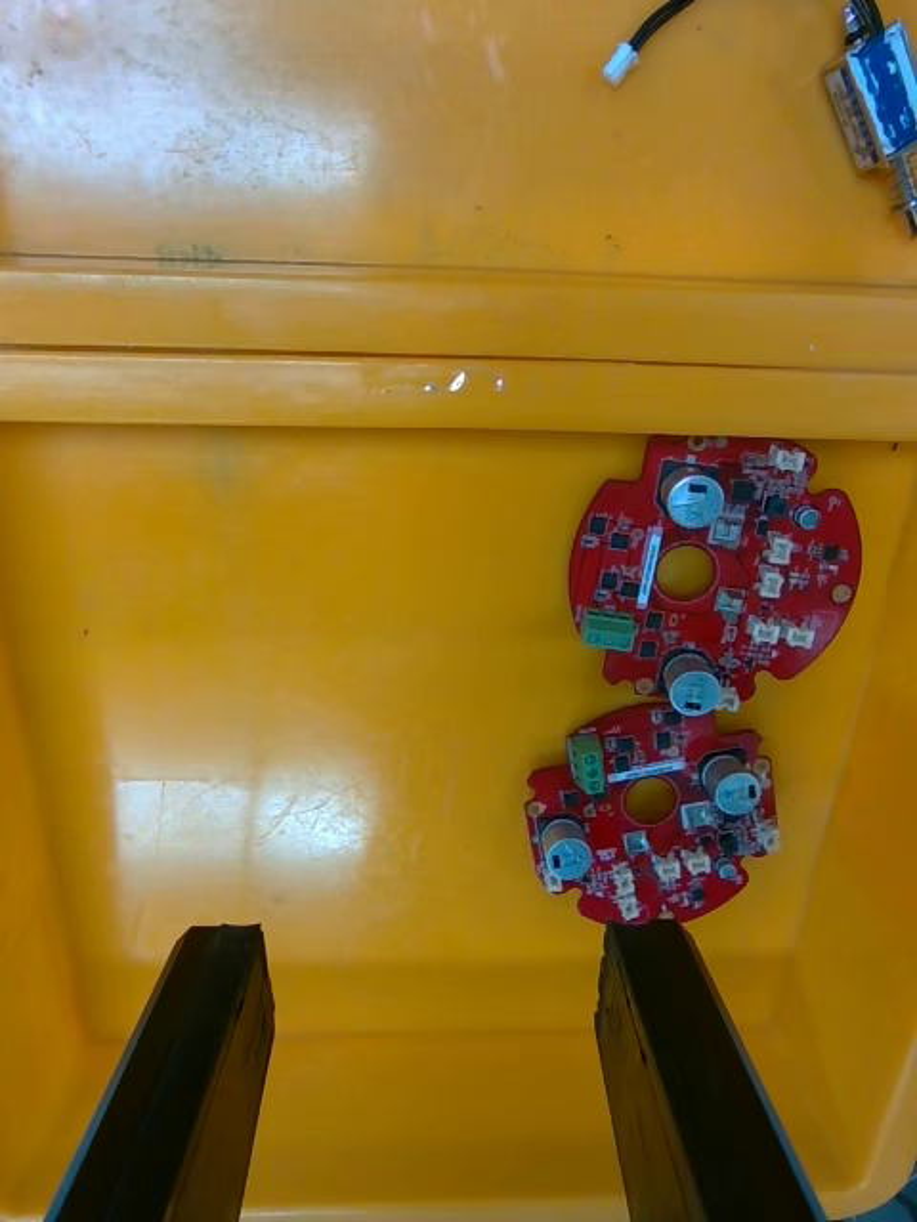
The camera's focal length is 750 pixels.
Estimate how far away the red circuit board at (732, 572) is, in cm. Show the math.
True size ≈ 9.1 cm
Edges: (570, 567), (858, 577)
Apparent size = sqrt((858 - 570)^2 + (577 - 567)^2) = 288 px
Depth = focal length * true size / apparent size = 750 * 9.1 / 288 = 23.7 cm
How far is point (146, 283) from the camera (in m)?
0.154
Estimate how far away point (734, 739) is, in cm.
27.0
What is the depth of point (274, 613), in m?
0.253
